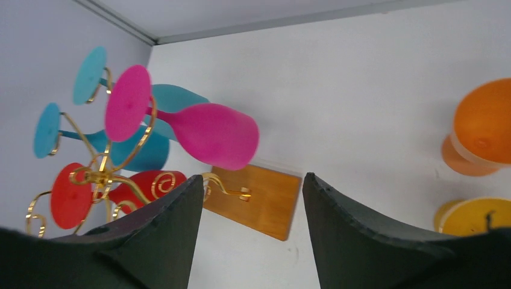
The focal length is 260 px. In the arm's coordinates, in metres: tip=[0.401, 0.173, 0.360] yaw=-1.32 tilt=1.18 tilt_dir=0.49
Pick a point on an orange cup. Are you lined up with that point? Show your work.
Orange cup: pixel (476, 120)
Going straight down, the gripper lands at: (358, 197)
Gap right in the image ≈ 0.151 m
Gap up in the image ≈ 0.077 m
Image right, in the arm's axes = (cos(yaw), sin(yaw)) = (cos(-1.32), sin(-1.32)) = (0.248, -0.969)
Image up, in the arm's axes = (-sin(yaw), cos(yaw)) = (0.969, 0.248)
Move = gap right × image right + gap up × image up = 0.151 × (0.248, -0.969) + 0.077 × (0.969, 0.248) = (0.112, -0.127) m
Target = tip + move = (0.401, 0.173) + (0.112, -0.127) = (0.513, 0.046) m
Distance to move = √(0.112² + (-0.127)²) = 0.169 m
Lined up (within 0.02 m)? 0.169 ≥ 0.02, so no
